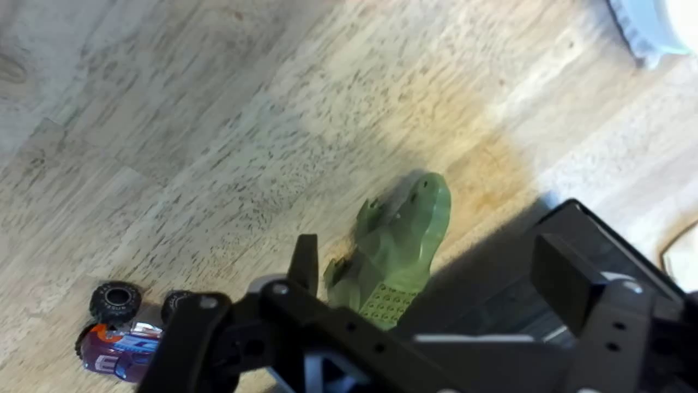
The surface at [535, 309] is 7.1cm above the table.
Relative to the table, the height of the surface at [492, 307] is 5.5cm.
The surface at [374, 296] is 5.3cm above the table.
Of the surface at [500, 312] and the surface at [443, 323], the surface at [443, 323] is lower.
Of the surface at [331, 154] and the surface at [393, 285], the surface at [331, 154] is lower.
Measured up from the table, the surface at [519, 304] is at 6.3cm.
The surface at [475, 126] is 0.0cm above the table.
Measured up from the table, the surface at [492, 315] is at 5.9cm.
